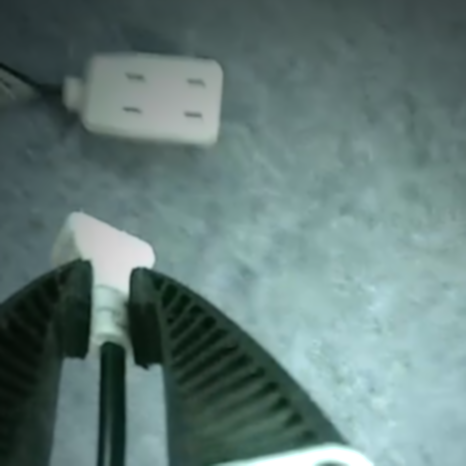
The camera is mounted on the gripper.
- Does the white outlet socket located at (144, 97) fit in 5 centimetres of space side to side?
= Yes
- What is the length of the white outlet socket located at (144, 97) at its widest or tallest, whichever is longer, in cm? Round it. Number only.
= 6
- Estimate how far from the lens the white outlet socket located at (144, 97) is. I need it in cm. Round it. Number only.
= 21
